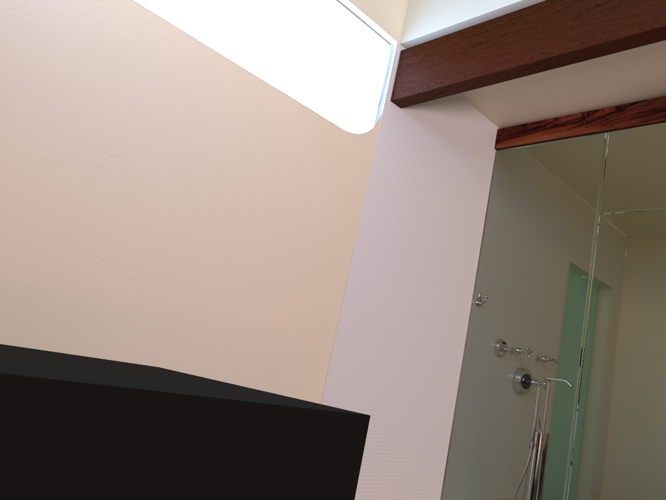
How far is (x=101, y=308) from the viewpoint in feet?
6.04

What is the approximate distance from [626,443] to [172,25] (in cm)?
261

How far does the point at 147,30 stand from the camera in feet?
6.53

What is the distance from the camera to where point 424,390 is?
308cm

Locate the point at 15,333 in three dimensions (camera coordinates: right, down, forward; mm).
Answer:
(-917, 175, 1667)

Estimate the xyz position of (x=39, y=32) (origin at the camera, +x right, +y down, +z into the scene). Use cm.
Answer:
(-88, -72, 174)

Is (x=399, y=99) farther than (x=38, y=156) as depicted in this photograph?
Yes

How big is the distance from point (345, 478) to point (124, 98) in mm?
1476

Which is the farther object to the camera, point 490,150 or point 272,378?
point 490,150

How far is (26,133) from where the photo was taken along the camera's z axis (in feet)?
5.57

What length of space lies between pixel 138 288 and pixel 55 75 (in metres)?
0.70

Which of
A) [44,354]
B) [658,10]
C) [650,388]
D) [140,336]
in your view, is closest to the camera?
[44,354]

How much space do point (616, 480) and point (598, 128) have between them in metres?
1.83

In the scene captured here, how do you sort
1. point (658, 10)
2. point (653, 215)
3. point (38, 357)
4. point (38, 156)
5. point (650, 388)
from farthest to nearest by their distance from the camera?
point (653, 215) → point (650, 388) → point (658, 10) → point (38, 156) → point (38, 357)

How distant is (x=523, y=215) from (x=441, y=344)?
90 centimetres

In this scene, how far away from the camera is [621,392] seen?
2.71 meters

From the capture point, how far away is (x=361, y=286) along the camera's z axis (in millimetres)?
2715

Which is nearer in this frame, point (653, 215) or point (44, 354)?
point (44, 354)

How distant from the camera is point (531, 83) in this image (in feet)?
10.2

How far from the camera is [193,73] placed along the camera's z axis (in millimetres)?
2107

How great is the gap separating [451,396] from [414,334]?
51 centimetres

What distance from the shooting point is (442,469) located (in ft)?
10.6

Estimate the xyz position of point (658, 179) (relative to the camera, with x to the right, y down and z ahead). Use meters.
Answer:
(1.63, -0.47, 2.88)
